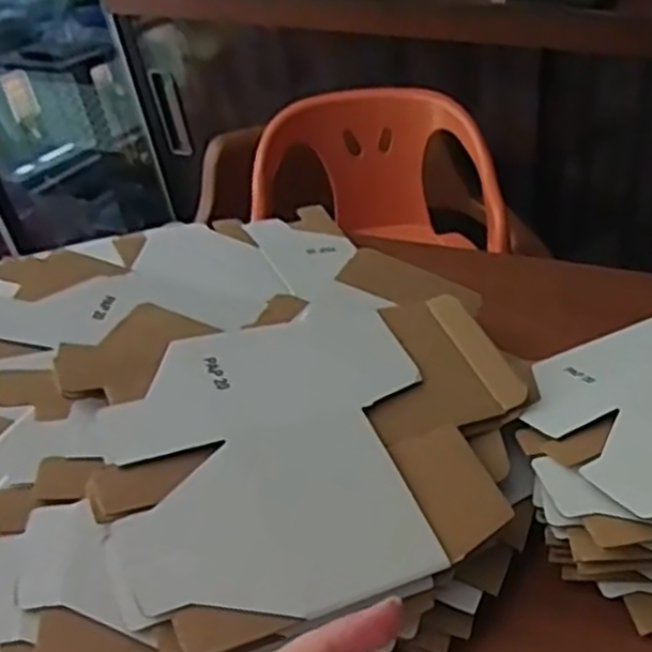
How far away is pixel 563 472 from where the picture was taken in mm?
404

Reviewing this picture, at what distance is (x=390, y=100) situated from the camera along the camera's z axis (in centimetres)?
113.1

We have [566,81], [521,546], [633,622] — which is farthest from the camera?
[566,81]

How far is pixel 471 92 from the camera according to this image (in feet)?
4.128

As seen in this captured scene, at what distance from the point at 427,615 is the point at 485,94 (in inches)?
40.65

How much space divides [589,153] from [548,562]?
3.232 feet

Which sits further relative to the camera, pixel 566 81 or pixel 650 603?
pixel 566 81

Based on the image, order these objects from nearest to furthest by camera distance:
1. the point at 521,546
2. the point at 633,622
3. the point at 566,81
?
the point at 633,622
the point at 521,546
the point at 566,81

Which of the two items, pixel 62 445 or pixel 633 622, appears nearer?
pixel 633 622

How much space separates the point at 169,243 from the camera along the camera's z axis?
2.376 ft

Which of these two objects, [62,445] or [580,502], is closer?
[580,502]

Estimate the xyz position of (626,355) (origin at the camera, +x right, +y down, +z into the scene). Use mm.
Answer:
(218, 20, 502)

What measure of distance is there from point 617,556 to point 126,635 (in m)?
0.246

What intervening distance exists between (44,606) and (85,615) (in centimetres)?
1.9

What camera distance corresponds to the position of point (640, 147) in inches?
46.31

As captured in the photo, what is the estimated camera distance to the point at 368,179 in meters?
1.191

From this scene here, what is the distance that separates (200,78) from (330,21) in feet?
1.046

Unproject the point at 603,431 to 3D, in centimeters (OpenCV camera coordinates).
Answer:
(17.2, 6.4, 42.6)

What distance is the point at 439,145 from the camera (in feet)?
3.881

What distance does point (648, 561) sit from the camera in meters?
0.360

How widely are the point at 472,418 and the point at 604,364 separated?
0.403ft

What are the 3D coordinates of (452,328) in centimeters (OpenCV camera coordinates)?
(9.0, 0.3, 50.8)

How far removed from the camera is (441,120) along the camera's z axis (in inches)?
43.71
